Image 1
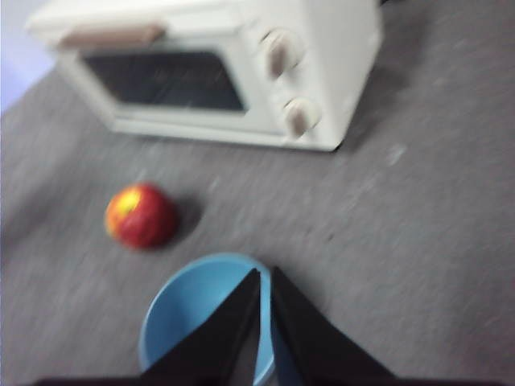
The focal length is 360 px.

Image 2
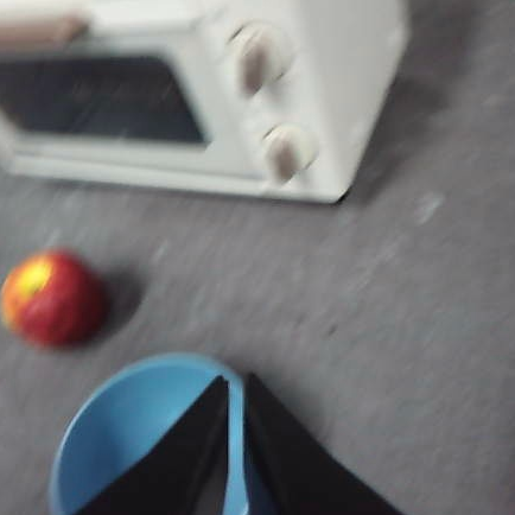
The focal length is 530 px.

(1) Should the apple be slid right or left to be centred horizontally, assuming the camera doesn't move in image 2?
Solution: right
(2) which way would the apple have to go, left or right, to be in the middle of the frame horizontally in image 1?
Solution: right
